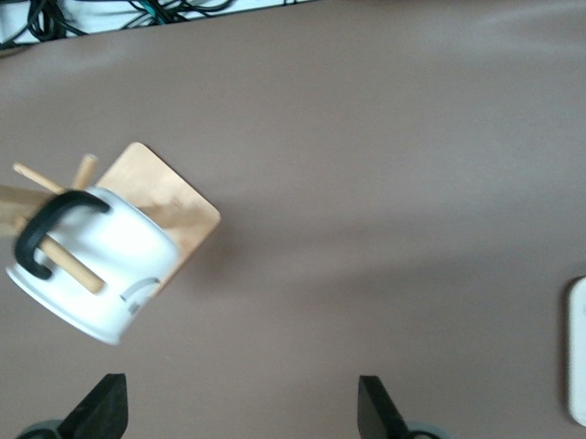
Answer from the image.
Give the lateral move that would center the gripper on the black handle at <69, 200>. left 110 millimetres
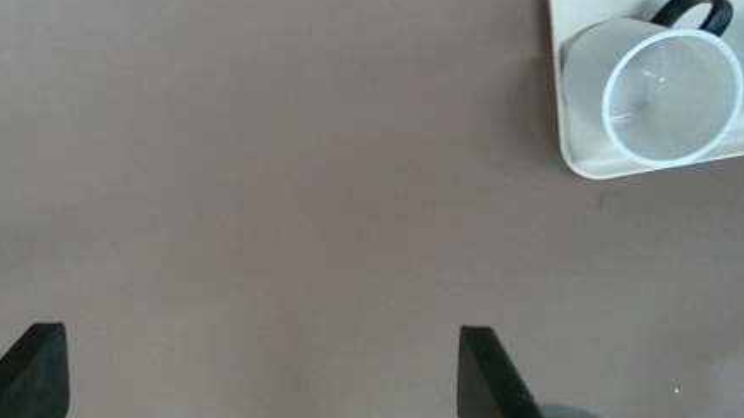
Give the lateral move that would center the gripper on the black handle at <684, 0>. right 286 millimetres
